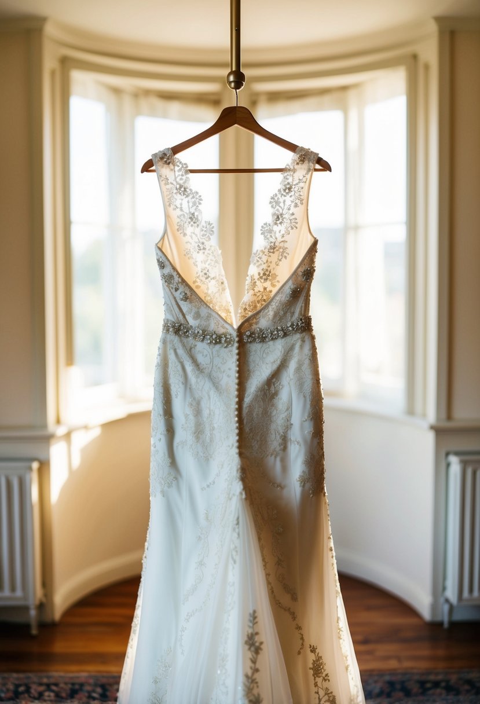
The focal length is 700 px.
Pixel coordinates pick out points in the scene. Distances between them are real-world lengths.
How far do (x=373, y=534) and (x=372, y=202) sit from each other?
1659mm

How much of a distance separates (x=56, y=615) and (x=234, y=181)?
227 cm

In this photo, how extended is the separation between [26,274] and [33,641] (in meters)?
1.55

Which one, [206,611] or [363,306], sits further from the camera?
[363,306]

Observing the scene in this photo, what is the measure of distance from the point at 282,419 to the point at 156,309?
71.7 inches

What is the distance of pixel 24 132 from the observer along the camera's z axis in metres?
2.96

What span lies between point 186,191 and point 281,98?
1868mm

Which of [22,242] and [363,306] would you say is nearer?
[22,242]

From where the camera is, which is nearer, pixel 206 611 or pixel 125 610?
pixel 206 611

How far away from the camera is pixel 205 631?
73.2 inches

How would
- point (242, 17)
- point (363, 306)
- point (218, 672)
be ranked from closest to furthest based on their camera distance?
point (218, 672)
point (242, 17)
point (363, 306)

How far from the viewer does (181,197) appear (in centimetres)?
197

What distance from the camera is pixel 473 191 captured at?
300cm

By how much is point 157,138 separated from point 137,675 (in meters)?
2.56

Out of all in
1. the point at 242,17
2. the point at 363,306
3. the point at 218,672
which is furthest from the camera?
the point at 363,306

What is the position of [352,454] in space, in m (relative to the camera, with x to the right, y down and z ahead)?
(0.58, 0.52, 3.57)

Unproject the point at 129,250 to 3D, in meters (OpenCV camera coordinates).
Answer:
(-0.57, -0.52, 3.57)

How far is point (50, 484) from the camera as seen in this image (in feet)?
9.93

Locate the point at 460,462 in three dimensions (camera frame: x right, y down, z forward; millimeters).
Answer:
(937, 471, 2961)

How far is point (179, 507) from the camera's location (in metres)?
2.01

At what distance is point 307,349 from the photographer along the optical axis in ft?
6.41

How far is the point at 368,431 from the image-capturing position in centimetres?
350

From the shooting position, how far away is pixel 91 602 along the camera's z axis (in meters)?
3.29
